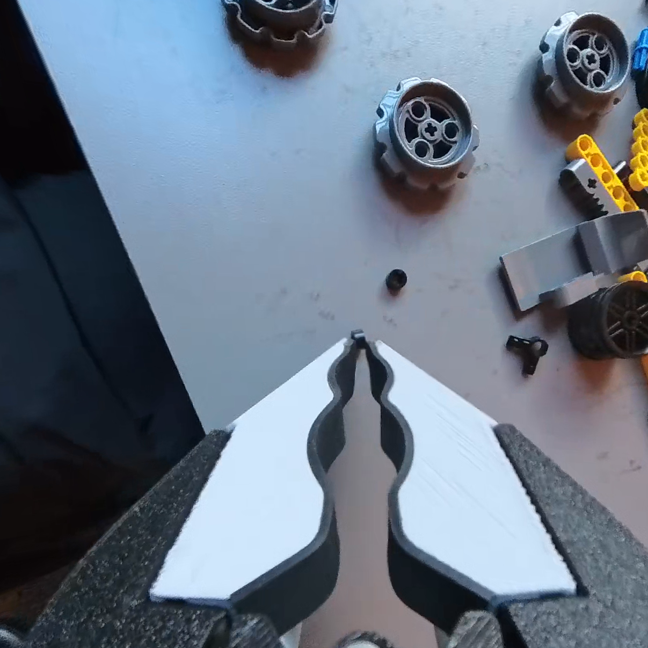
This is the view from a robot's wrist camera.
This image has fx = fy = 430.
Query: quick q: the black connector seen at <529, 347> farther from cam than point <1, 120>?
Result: No.
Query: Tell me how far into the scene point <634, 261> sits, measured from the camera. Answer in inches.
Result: 7 in.
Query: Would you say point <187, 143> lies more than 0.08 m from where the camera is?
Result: Yes.
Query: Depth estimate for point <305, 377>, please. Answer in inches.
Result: 5 in.
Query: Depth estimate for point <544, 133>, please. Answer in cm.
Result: 19 cm.
